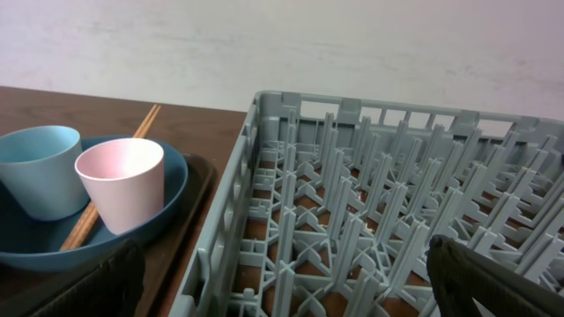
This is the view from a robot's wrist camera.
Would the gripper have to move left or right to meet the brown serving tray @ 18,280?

left

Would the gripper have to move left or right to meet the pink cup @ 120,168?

left

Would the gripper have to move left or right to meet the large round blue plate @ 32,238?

left

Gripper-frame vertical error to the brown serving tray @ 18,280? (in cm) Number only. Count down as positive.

13.2

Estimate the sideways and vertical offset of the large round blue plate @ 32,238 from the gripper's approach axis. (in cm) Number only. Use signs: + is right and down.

[-25.0, 12.1]

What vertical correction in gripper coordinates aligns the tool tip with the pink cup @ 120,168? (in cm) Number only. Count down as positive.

6.6

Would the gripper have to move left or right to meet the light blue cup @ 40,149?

left

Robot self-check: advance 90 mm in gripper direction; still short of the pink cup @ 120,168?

Yes.

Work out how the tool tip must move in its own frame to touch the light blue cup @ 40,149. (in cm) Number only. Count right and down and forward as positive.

[-25.8, 4.7, 20.6]

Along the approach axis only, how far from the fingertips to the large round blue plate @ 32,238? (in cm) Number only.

15.2

